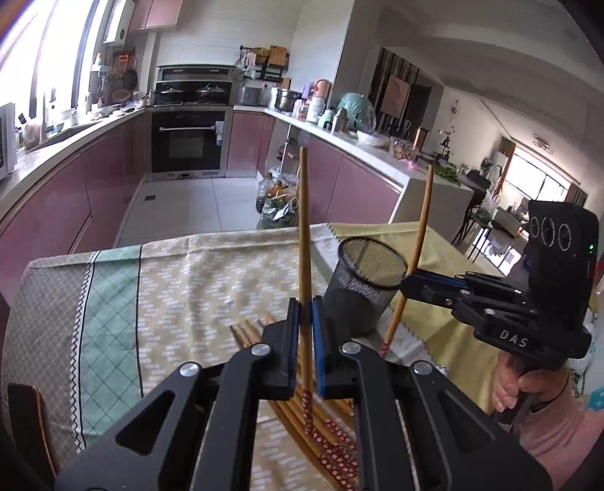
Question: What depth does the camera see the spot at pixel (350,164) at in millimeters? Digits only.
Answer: 1028

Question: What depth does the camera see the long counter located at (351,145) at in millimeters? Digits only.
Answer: 980

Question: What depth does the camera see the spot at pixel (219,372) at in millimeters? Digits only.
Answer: 71

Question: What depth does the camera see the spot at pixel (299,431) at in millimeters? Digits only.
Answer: 165

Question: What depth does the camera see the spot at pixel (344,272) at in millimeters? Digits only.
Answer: 242

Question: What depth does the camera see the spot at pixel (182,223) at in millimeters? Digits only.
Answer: 1581

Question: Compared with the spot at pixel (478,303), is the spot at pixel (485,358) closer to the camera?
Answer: no

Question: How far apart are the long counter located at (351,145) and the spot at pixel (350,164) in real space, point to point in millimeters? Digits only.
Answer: 91

